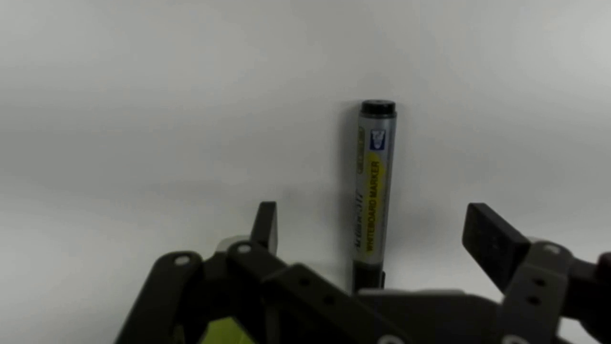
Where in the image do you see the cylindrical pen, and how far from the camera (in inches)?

(374,191), 7 inches

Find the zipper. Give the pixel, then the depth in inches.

not in the image

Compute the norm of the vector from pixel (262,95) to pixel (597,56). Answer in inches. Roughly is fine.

7

